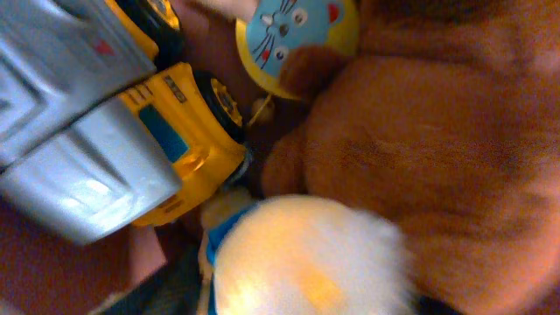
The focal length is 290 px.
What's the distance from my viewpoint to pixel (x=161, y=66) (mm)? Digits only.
99
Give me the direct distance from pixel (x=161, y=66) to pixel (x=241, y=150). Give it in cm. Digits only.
4.1
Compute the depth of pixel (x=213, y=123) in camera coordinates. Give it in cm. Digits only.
9.5
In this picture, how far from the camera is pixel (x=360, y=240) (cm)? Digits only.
6.8
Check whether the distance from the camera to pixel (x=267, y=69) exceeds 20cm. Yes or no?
No.
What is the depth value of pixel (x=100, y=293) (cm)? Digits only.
9.1
